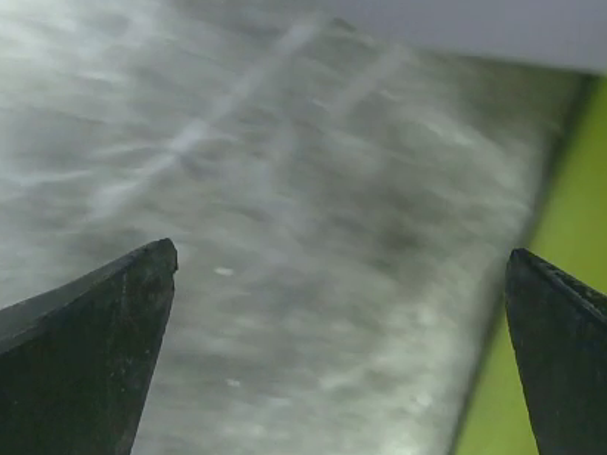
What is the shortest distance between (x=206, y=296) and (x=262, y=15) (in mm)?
98

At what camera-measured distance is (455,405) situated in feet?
0.905

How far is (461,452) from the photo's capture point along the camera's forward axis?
0.885 feet

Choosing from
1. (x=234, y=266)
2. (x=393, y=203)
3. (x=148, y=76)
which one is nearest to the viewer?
(x=148, y=76)

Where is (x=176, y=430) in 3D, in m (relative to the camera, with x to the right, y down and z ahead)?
(-0.045, 0.073, 0.217)

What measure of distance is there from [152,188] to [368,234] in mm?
85

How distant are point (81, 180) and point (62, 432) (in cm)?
9.6

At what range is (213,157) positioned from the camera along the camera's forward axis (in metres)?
0.195

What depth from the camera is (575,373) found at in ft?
0.319

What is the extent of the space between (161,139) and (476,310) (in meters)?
0.162

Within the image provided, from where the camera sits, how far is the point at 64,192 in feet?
0.588

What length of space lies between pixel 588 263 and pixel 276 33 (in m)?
0.147

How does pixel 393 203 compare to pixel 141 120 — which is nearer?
pixel 141 120

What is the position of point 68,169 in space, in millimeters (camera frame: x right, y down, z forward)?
(-69, -18, 178)

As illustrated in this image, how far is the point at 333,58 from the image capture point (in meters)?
0.203

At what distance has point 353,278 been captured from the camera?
9.12 inches

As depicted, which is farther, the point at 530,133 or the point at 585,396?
the point at 530,133

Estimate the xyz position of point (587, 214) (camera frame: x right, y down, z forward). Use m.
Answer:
(0.117, -0.005, 0.229)

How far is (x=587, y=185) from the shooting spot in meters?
0.235

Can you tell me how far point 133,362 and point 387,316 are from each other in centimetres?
13.5

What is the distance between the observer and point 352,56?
0.206 m

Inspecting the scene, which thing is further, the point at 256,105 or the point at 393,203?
the point at 393,203

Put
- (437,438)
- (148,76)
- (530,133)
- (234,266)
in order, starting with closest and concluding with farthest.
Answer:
1. (148,76)
2. (234,266)
3. (530,133)
4. (437,438)
